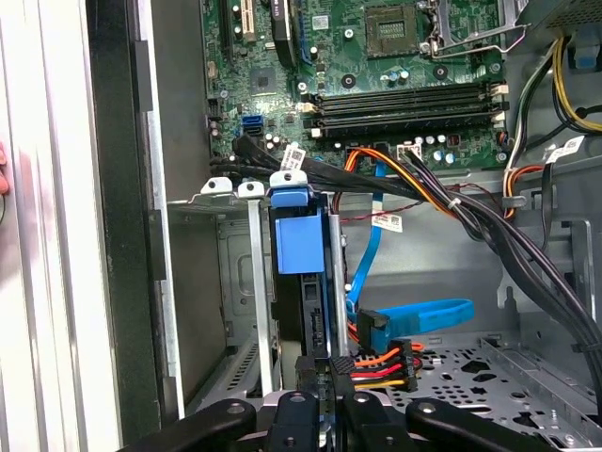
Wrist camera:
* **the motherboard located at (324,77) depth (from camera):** 12 inches
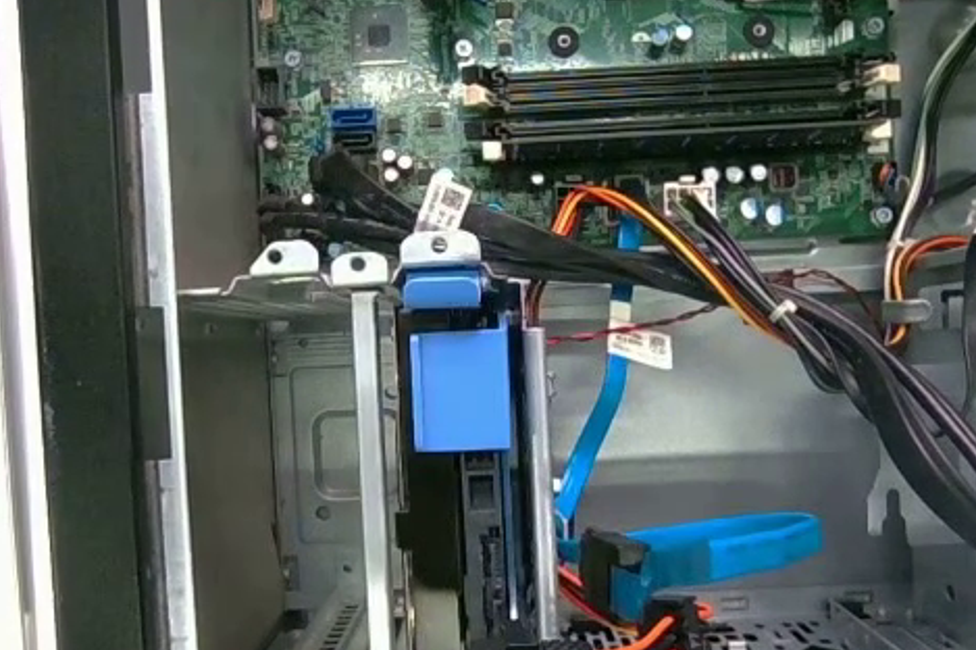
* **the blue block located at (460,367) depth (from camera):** 7 inches
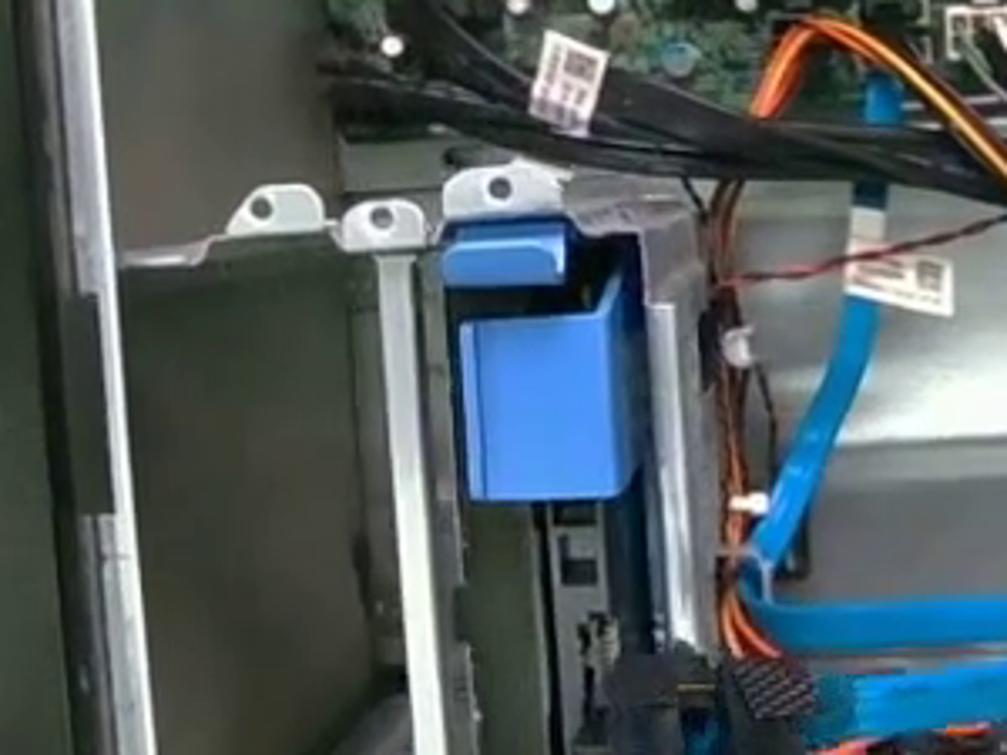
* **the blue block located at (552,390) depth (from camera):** 7 inches
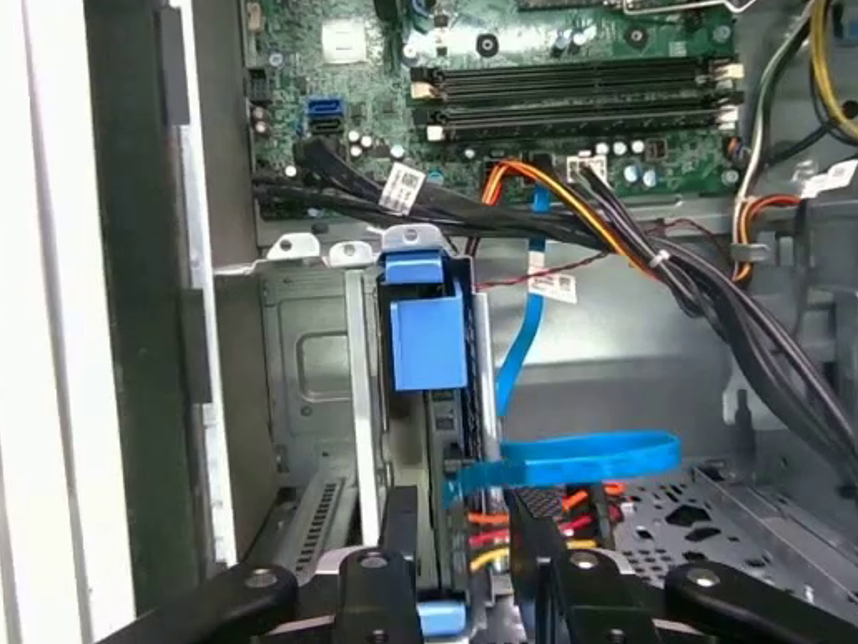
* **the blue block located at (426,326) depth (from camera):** 8 inches
